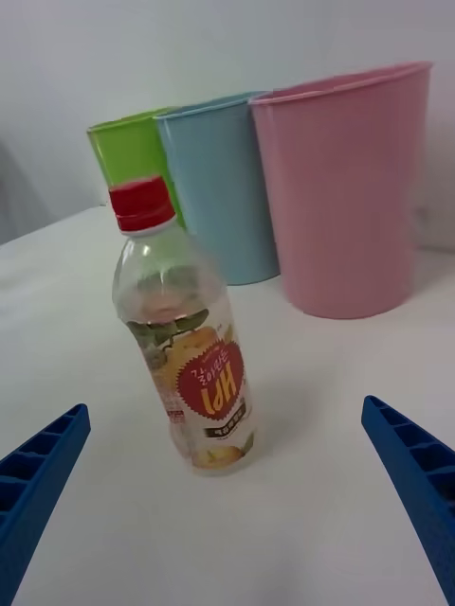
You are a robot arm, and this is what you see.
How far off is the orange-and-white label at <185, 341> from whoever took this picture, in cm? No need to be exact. 21 cm
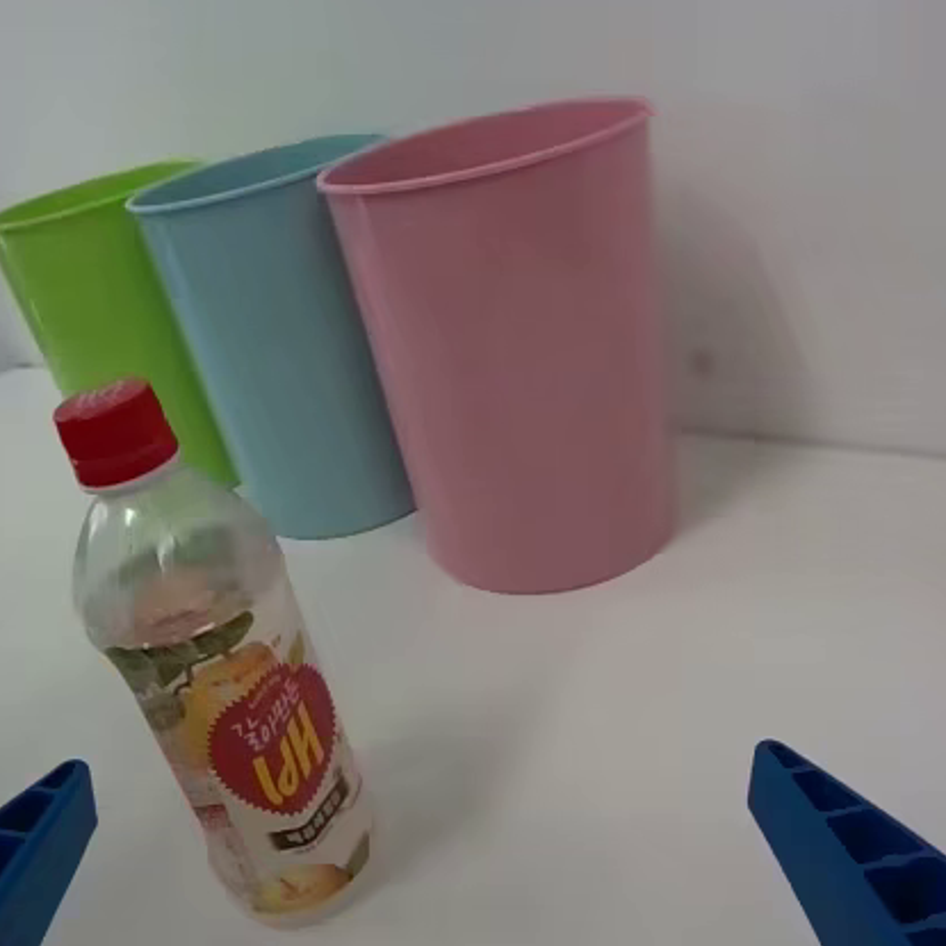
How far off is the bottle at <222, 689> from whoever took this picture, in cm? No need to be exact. 28 cm
